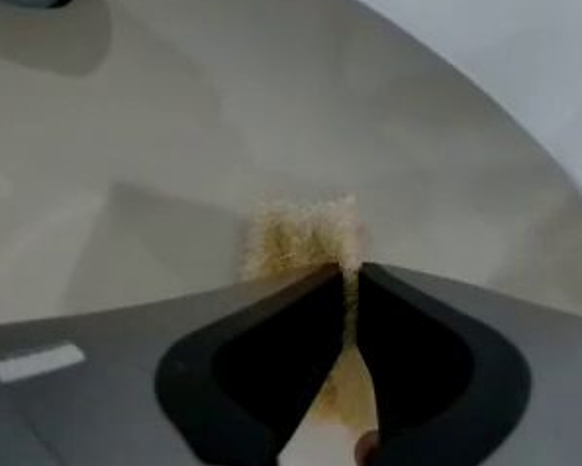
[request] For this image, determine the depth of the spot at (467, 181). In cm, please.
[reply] It's roughly 9.7 centimeters from the lens.
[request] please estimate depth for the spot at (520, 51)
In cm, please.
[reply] 12.6 centimeters.
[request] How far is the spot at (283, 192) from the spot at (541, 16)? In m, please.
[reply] Roughly 0.185 meters in a straight line.
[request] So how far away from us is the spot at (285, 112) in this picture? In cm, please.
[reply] Its depth is about 11.7 centimeters.
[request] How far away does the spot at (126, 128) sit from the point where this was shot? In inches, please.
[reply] 4.8 inches.
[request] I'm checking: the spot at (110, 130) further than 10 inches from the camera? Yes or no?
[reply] no
